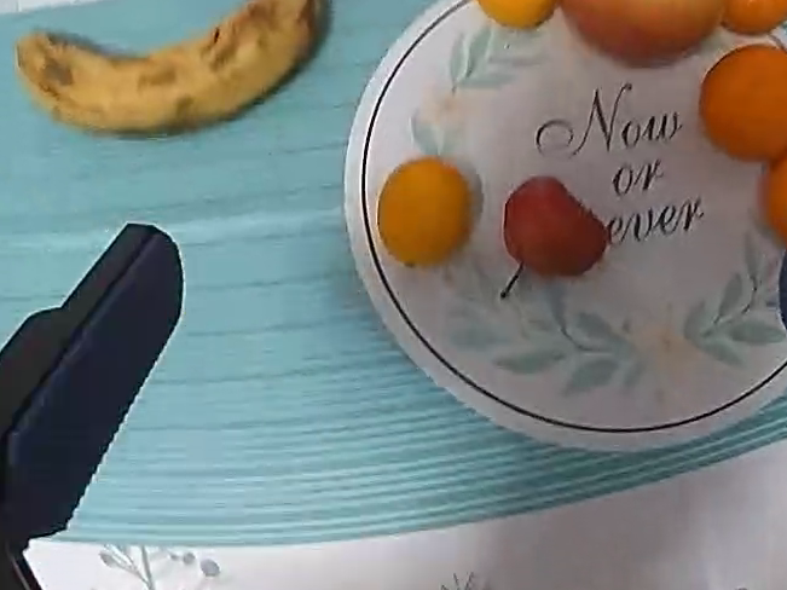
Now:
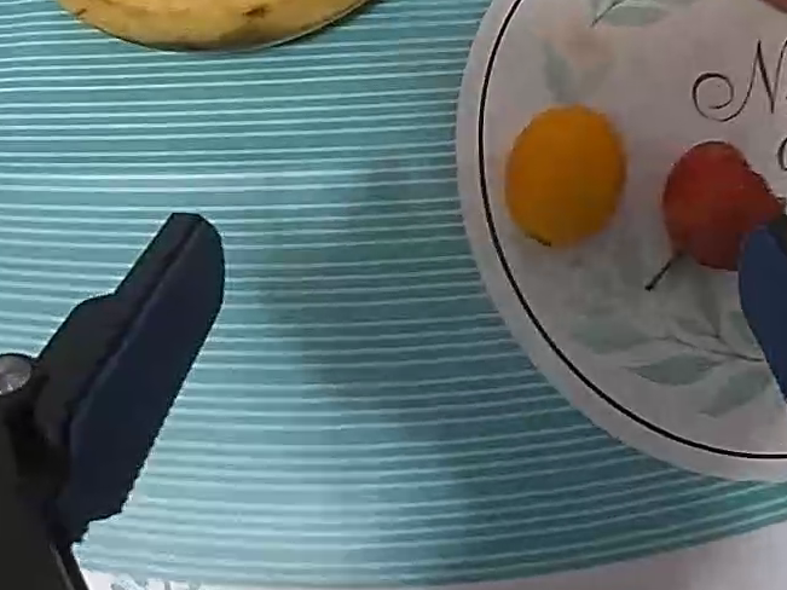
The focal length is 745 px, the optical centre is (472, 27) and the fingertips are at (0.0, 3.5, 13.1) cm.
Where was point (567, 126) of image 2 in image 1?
[422, 173]
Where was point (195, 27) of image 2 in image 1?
[139, 118]
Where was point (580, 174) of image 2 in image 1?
[432, 210]
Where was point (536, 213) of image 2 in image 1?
[398, 242]
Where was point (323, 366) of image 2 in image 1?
[246, 370]
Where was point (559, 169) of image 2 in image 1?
[414, 208]
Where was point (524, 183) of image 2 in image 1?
[388, 220]
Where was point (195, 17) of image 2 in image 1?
[138, 110]
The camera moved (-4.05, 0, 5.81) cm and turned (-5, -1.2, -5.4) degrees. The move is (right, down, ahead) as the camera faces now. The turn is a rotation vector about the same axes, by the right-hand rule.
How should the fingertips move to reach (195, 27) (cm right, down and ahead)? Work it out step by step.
Match in image 1: (139, 118)
Lens distortion: too large to triangulate
Depth by eye ≈ 19.7 cm
Right of the camera ≈ -7.7 cm
Down from the camera ≈ 0.0 cm
Offset = (right, down, depth) - fingertips = (-7.7, 0.0, 19.7) - (0.0, 3.5, 13.1) = (-7.7, -3.5, 6.6) cm
Would closing now pinch that exact spot? no
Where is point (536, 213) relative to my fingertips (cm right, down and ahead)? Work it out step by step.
Match in image 1: (398, 242)
Lens distortion: small
Corrected for the turn = (398, 242) rotated by (5, 1.2, 5.4) degrees = (399, 166)
Disparity in x = 399 - 536 = -137 px
Pixels from centre = 399 - 472 = -73 px
Depth = (focal length * move right - pixels from centre * move ahead) / disparity = (745 * (-4.05) - (-73) * 5.81) / (-137) = (-3017.25 - (-424.13)) / (-137) = -2593.12 / (-137) = 18.9 cm
Right of the camera ≈ 1.7 cm
Down from the camera ≈ 4.9 cm
Offset = (right, down, depth) - fingertips = (1.7, 4.9, 18.9) - (0.0, 3.5, 13.1) = (1.7, 1.4, 5.8) cm
Would closing now pinch that exact spot? no
